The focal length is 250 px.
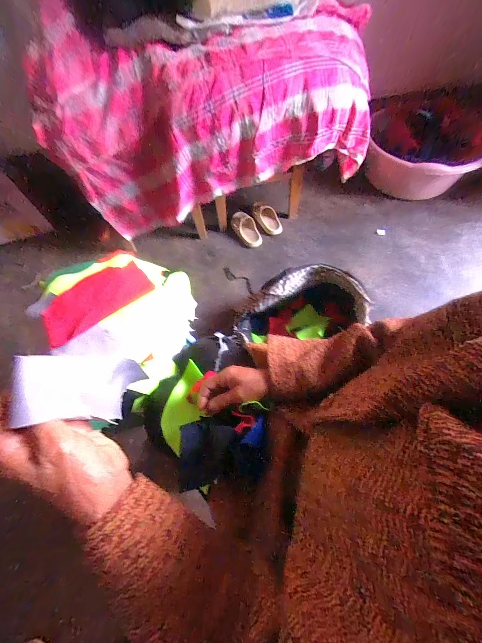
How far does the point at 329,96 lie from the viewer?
0.726 m

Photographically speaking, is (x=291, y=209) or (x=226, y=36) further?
(x=291, y=209)

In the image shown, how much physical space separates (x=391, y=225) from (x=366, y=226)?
0.121 meters

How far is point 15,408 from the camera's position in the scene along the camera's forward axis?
0.650 ft

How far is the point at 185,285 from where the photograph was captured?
1.937ft

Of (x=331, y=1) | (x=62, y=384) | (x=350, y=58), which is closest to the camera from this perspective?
(x=62, y=384)

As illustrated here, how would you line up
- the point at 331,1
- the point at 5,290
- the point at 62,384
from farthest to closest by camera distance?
the point at 5,290
the point at 331,1
the point at 62,384

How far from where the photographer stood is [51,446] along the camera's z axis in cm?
19.4

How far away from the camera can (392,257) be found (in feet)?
3.611

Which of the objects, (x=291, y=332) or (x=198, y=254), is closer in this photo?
(x=291, y=332)

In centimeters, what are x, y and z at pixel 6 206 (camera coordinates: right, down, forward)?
(-106.4, -52.3, 115.2)

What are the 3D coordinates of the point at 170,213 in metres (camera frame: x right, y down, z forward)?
(-0.283, -0.431, 1.012)

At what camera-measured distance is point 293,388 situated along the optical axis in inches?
14.90

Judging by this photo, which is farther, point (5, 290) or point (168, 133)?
point (5, 290)

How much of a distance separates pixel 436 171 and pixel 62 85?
4.487 ft

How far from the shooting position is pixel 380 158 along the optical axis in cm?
103.0

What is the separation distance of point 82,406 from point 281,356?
27.9 centimetres

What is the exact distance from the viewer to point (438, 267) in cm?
104.9

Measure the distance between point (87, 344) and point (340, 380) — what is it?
39.8 cm

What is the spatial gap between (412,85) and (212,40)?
789 millimetres

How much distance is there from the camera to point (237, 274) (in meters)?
1.102

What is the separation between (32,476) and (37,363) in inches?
3.43

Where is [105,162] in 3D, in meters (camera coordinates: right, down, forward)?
(-0.444, -0.520, 0.833)
